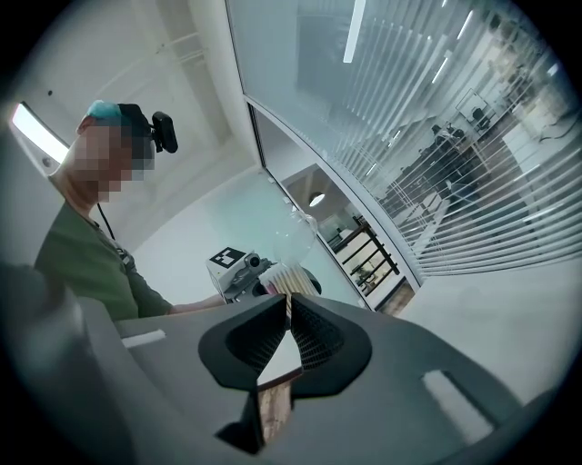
Straight-line distance, the surface at [341, 280] to the surface at [396, 213]: 1.10 m.
Between the surface at [341, 280] and the surface at [374, 289], the greater distance from the camera belongs to the surface at [374, 289].
Depth-wise, of the surface at [369, 156] and the surface at [165, 215], the nearer is the surface at [369, 156].
Of the two, the surface at [210, 137] and the surface at [396, 213], the one nearest the camera is the surface at [396, 213].
The depth at the surface at [378, 190] is 0.46 m.
Measured point to point, the surface at [210, 137] and the surface at [369, 156] are 2.42 m apart.
